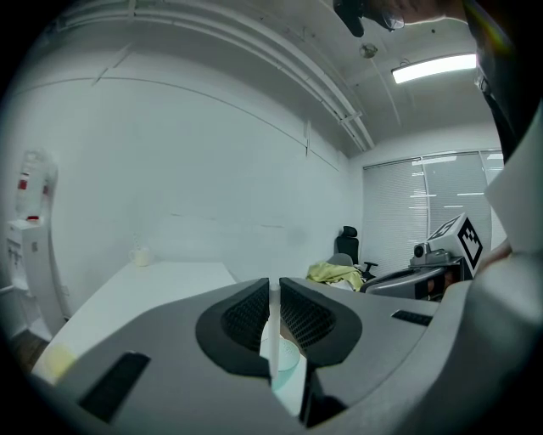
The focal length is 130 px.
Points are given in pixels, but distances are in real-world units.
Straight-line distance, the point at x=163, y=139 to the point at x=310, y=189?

1.52 m

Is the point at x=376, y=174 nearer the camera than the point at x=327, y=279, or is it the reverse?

the point at x=327, y=279

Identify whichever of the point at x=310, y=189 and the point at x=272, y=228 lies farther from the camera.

the point at x=310, y=189

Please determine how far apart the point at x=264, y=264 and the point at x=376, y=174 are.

2.36 m

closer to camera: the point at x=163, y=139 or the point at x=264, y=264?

the point at x=163, y=139

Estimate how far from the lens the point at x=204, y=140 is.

0.83 m

